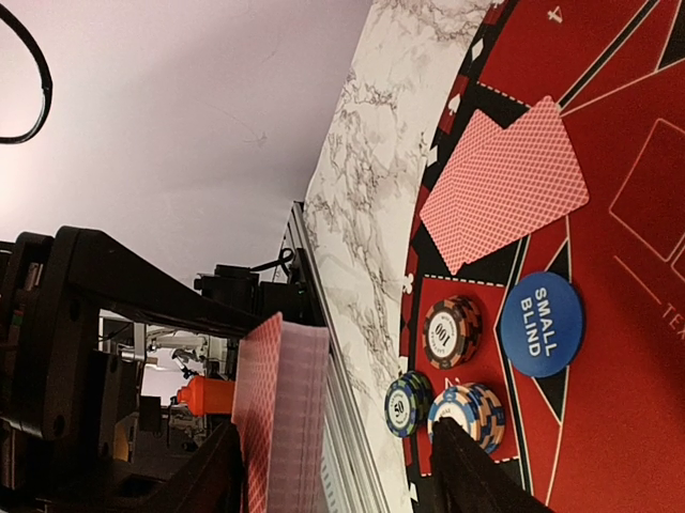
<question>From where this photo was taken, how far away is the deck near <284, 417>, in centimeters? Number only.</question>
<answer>7.8</answer>
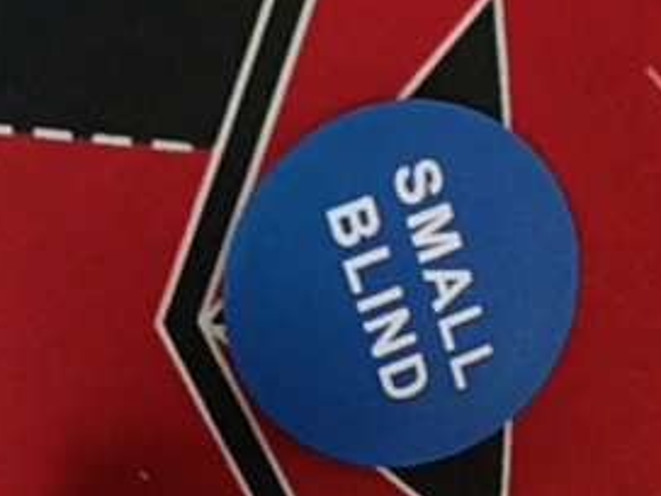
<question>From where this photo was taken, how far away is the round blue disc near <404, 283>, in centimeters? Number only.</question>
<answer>10.9</answer>
